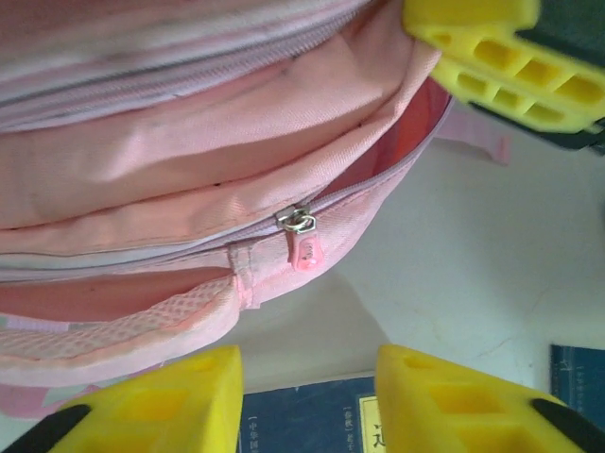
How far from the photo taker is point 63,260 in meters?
0.108

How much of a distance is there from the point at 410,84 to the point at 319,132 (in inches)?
1.21

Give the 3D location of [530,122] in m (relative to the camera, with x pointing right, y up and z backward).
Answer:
(0.074, 0.034, -0.119)

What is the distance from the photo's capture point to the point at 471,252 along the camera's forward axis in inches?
11.40

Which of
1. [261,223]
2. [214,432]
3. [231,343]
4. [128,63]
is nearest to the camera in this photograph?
[214,432]

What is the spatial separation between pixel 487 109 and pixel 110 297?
0.144 m

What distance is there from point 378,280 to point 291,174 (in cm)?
17.2

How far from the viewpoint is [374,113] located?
11.5 cm

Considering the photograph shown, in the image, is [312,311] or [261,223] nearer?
[261,223]

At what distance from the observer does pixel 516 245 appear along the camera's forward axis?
0.991 ft

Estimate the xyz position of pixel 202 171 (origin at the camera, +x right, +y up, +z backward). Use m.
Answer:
(-0.030, 0.016, -0.112)

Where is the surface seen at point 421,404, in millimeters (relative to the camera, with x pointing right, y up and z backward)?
(20, -31, -63)

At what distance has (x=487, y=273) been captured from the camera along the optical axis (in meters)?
0.291

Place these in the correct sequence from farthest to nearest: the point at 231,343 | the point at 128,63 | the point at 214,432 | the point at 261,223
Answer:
the point at 231,343 → the point at 261,223 → the point at 128,63 → the point at 214,432

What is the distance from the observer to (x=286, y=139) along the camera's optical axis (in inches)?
4.41

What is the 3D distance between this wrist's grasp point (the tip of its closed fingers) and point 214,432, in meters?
0.031

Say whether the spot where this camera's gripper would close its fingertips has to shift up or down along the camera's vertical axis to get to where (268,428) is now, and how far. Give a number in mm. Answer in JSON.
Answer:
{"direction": "down", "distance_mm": 90}

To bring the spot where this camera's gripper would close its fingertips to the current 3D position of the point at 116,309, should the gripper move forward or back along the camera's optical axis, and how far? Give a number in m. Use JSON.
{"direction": "forward", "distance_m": 0.034}

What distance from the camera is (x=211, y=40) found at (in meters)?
0.093

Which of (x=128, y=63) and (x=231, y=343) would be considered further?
(x=231, y=343)

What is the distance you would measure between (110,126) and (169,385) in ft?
0.236

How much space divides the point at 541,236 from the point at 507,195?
46mm

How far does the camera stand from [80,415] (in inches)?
2.41

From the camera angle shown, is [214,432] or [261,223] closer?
[214,432]

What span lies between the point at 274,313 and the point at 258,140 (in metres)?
0.157

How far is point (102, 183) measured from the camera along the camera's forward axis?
0.348ft

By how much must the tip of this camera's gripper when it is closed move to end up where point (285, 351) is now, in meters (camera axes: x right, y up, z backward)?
(-0.013, -0.047, -0.148)
